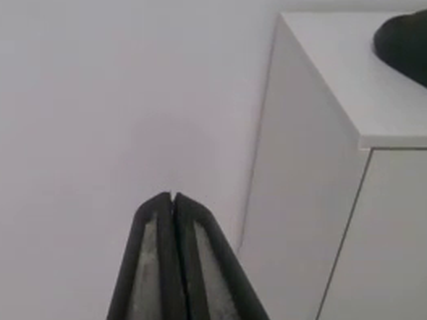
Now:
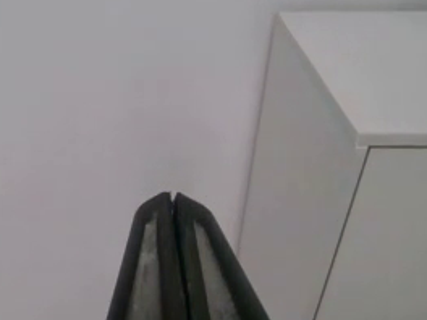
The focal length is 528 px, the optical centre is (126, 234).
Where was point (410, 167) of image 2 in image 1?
[414, 170]
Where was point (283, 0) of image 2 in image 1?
[286, 1]
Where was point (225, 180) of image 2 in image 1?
[227, 181]
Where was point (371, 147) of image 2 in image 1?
[374, 149]
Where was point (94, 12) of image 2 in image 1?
[96, 12]
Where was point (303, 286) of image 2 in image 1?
[305, 289]
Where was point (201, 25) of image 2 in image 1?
[203, 25]
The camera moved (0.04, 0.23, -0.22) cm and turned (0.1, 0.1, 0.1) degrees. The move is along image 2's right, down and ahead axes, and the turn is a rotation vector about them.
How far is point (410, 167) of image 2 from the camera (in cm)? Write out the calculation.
Same point in image 1: (414, 170)
Lens distortion: small
Without the rotation = (414, 170) rotated by (-0.1, -0.1, -0.1) degrees = (413, 170)
Parallax in x = 413 - 410 = 3 px, too small to triangulate
Depth by eye: about 31.2 cm
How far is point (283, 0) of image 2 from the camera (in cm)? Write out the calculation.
Same point in image 1: (286, 1)
Lens distortion: small
Without the rotation = (286, 1) rotated by (-0.1, -0.1, -0.1) degrees = (284, 2)
Parallax in y = 2 - 0 = 2 px, too small to triangulate
Depth by eye: about 48.8 cm
